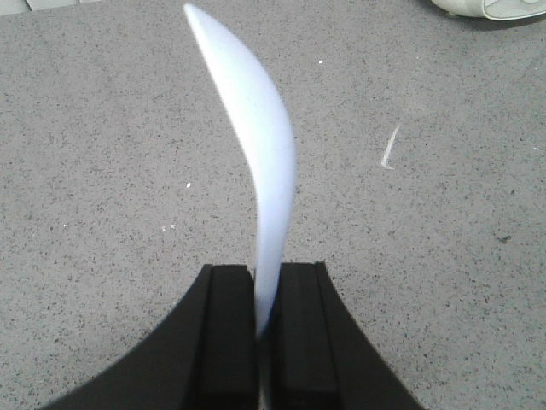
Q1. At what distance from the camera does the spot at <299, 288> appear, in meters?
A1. Approximately 0.104 m.

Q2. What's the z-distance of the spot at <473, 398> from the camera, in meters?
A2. Approximately 0.316 m.

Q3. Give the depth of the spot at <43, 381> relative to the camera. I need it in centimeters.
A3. Approximately 32.0 cm.

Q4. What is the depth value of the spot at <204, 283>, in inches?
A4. Approximately 4.1 in.

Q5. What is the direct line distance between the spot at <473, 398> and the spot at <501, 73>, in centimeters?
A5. Approximately 35.7 cm.

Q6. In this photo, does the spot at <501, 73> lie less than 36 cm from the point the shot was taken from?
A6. No.

